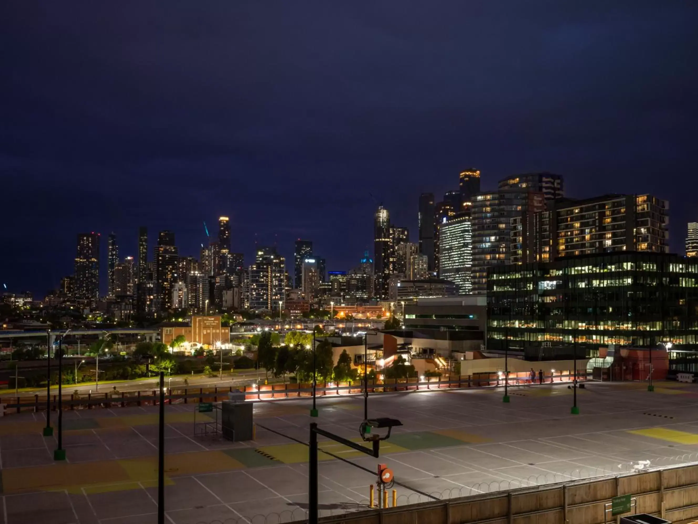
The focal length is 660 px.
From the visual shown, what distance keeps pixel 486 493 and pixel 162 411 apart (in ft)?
35.6

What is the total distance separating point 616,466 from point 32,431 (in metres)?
33.5

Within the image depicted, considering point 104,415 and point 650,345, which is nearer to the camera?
point 104,415

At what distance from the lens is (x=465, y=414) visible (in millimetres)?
49008

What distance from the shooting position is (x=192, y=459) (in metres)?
33.4

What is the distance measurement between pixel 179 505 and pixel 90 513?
10.5 ft

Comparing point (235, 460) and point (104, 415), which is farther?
point (104, 415)

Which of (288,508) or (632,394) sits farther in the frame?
(632,394)

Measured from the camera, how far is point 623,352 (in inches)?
3118

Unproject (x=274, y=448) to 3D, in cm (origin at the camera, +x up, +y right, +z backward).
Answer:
(-1038, -413, -3644)

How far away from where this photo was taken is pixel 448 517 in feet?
65.2

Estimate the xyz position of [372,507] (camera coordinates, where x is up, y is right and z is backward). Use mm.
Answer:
(-9195, 862, -24606)

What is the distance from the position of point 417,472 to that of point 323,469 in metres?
4.51

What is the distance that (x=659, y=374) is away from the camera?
254ft

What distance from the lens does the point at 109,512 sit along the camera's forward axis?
24147mm

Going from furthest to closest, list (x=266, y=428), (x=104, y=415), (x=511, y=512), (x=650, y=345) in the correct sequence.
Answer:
(x=650, y=345) > (x=104, y=415) > (x=266, y=428) > (x=511, y=512)

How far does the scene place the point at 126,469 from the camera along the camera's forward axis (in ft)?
102

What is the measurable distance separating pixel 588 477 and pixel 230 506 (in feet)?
48.0

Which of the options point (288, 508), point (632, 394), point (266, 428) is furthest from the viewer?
point (632, 394)

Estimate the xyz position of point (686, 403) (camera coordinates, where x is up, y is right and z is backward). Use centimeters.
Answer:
(-1208, 2884, -5656)

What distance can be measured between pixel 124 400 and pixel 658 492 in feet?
131

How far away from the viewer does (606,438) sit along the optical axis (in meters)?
40.5

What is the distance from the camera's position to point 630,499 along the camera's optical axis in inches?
892
